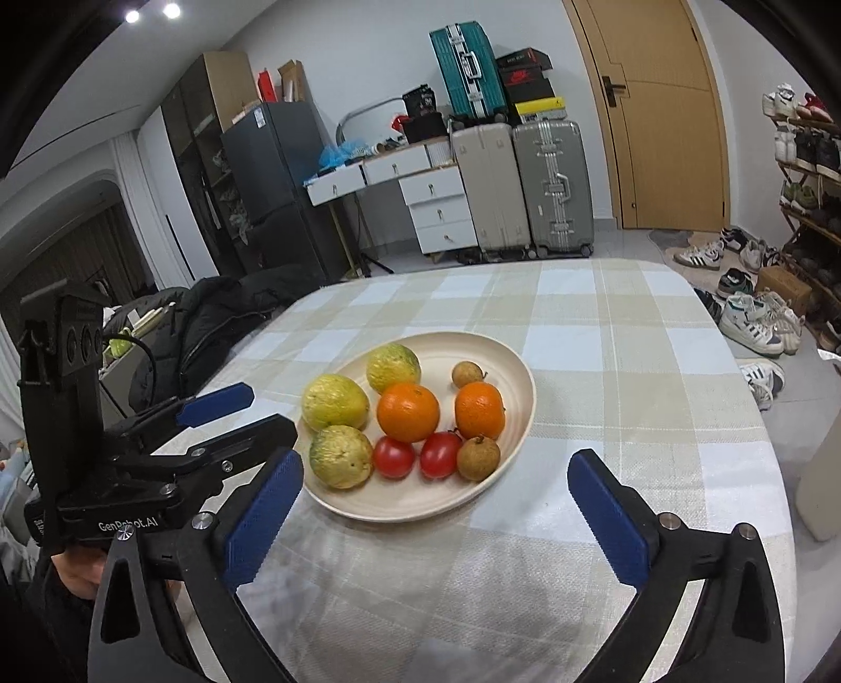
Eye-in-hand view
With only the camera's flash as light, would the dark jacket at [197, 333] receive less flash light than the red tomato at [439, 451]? Yes
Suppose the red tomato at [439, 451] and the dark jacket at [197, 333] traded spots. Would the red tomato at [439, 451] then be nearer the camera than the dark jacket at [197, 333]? No
